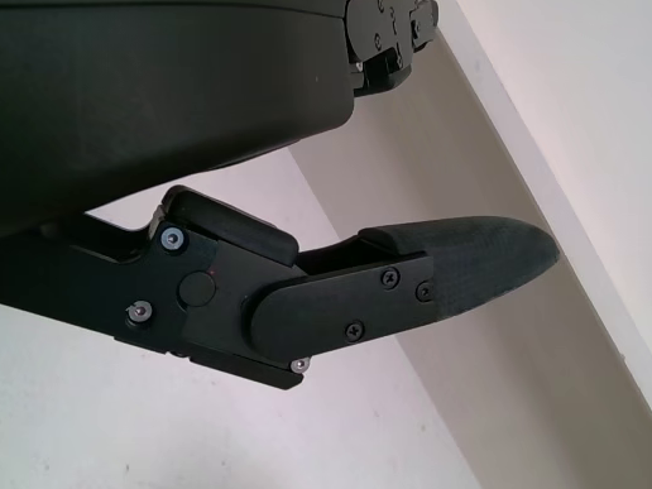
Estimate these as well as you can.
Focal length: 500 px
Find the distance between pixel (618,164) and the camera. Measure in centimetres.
50.6 cm.

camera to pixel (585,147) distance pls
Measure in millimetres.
500 mm.

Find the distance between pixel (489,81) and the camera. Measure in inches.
18.2 in.

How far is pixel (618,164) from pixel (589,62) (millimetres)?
109 mm.

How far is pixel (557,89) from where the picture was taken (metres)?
0.479 m.

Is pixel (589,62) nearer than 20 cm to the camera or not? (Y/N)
N.

